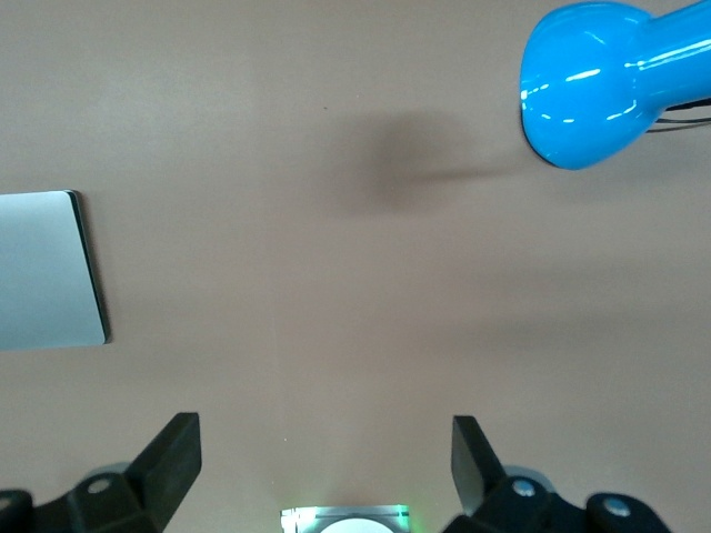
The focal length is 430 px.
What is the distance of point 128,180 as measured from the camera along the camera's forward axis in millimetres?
548

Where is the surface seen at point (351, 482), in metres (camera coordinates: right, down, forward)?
(-0.010, 0.323, 0.645)

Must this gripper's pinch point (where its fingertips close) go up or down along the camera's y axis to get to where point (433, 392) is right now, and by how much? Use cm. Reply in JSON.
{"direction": "down", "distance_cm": 11.7}

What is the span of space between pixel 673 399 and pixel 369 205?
51.5cm

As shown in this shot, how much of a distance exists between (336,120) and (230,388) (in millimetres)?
394

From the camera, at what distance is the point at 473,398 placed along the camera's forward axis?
611 mm

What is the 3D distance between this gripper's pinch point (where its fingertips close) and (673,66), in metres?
0.28

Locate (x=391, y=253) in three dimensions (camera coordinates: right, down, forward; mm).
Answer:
(44, -19, 566)

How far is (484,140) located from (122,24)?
1.503 feet

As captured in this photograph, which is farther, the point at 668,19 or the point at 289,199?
the point at 289,199

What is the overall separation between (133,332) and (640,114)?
61.8 centimetres

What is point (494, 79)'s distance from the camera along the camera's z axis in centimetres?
51.7

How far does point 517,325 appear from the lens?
0.59 m

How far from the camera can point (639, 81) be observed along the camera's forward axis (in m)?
0.26

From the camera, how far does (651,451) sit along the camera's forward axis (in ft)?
2.06

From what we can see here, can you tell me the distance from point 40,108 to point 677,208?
0.81 meters

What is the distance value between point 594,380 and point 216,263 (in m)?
0.55

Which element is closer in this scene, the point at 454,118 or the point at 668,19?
the point at 668,19

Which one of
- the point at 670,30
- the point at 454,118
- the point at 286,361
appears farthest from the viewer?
the point at 286,361

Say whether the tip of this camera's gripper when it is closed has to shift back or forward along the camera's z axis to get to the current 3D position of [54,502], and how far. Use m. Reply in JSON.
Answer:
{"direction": "back", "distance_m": 0.057}

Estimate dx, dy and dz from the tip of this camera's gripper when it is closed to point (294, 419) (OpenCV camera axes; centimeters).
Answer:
(-8.1, 15.9, 45.7)

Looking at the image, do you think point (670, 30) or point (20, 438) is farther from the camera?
point (20, 438)

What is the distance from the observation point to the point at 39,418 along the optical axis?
62.5 centimetres

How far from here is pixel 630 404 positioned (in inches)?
24.06

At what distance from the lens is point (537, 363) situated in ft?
1.96

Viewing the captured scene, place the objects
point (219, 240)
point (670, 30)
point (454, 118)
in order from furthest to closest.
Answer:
point (219, 240) → point (454, 118) → point (670, 30)

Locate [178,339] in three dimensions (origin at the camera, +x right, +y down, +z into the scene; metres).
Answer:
(-0.250, 0.099, 0.595)
